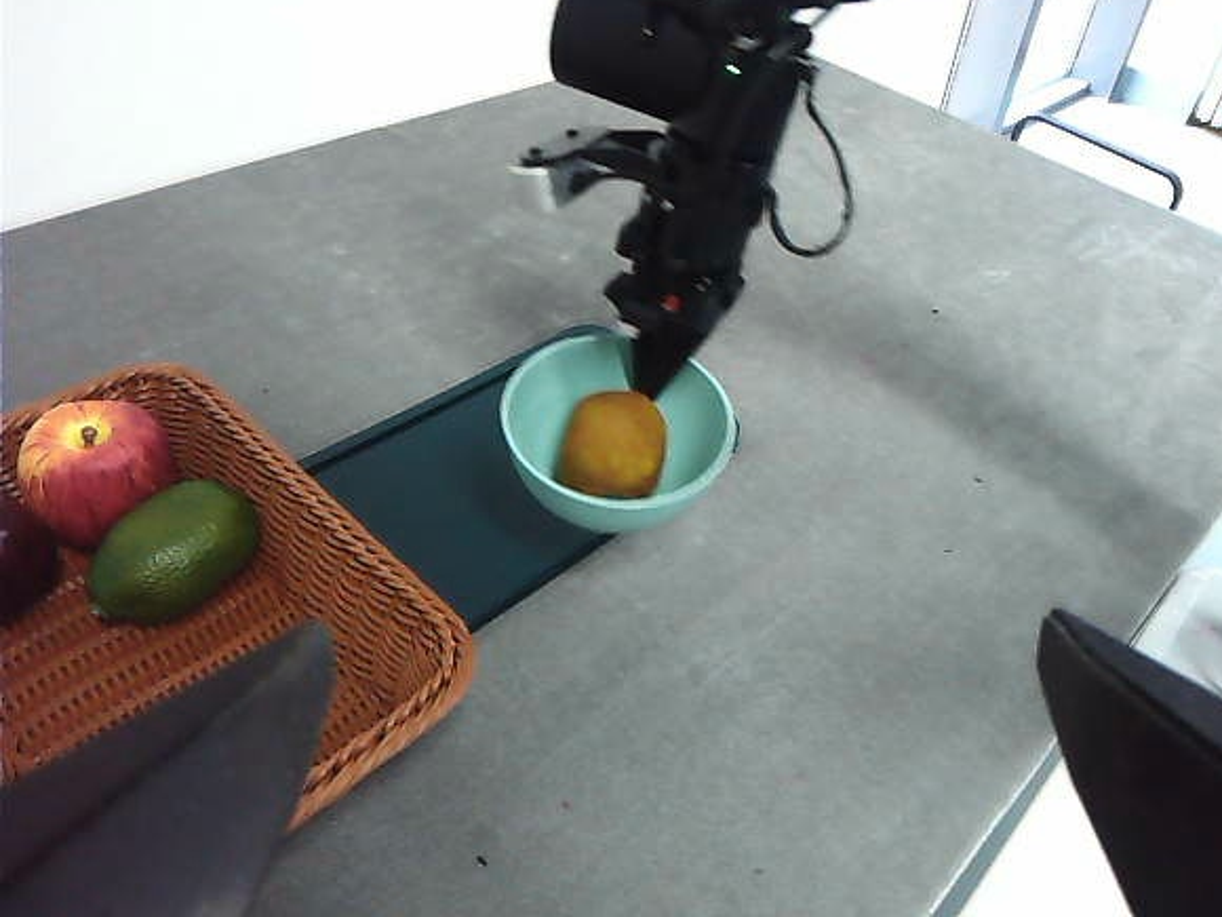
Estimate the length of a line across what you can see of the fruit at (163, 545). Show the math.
Actual size: about 5.4 cm
Opposite edges: (135, 508), (204, 599)
Size in pixels = sqrt((204 - 135)^2 + (599 - 508)^2) = 114 px
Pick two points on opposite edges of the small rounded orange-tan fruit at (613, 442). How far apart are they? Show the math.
Actual size: about 5.7 cm
Opposite edges: (568, 433), (664, 454)
Size in pixels = sqrt((664 - 568)^2 + (454 - 433)^2) = 98 px
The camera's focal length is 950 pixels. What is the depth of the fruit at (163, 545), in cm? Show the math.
Distance = focal length * actual size / size in pixels = 950 * 5.4 / 114 = 45.0 cm
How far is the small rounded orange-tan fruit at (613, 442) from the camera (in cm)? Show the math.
Distance = focal length * actual size / size in pixels = 950 * 5.7 / 98 = 55.3 cm
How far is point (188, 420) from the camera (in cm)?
53.5
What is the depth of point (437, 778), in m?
0.448
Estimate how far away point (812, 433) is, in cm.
66.4
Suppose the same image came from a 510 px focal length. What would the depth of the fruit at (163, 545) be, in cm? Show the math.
Distance = focal length * actual size / size in pixels = 510 * 5.4 / 114 = 24.2 cm
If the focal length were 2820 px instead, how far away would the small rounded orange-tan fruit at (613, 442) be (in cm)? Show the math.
Distance = focal length * actual size / size in pixels = 2820 * 5.7 / 98 = 164.0 cm
